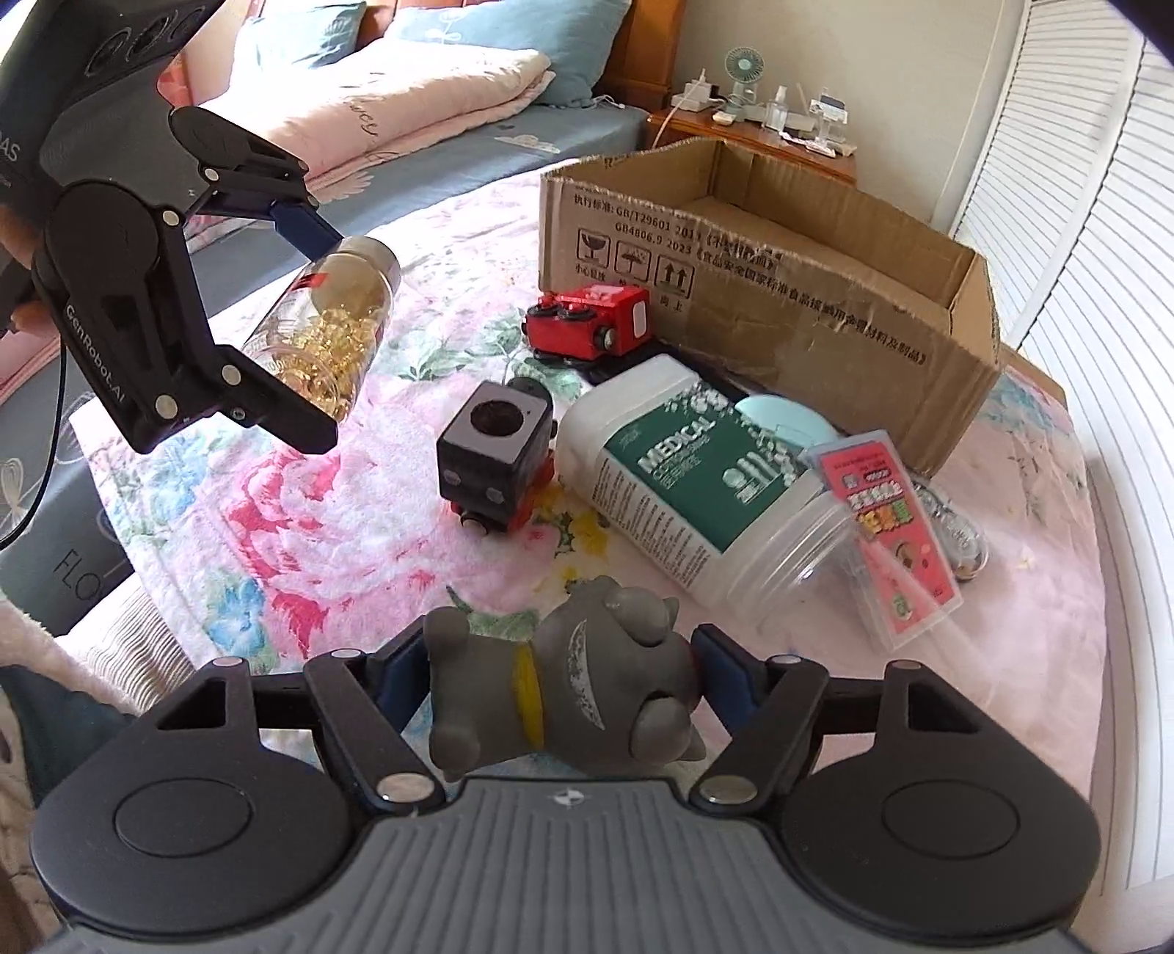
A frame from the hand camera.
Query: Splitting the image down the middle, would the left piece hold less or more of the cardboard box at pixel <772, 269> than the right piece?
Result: less
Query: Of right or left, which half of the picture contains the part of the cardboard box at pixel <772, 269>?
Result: right
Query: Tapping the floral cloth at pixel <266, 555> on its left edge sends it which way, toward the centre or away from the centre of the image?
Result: toward the centre
